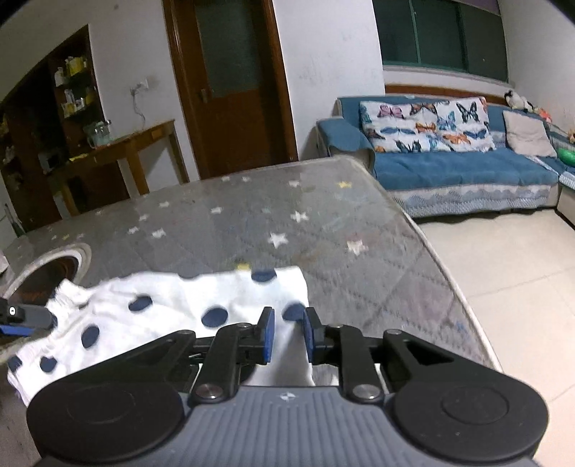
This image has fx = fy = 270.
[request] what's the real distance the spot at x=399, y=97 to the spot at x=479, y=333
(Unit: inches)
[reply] ~82.3 in
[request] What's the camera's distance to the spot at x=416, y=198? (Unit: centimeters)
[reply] ~130.6 cm
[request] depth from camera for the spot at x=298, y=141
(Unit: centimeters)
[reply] ~204.6 cm
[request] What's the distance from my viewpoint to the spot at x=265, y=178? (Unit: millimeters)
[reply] ~480 mm
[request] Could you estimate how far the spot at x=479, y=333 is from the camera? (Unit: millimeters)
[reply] ~150 mm
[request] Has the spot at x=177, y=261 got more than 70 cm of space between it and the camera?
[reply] nope
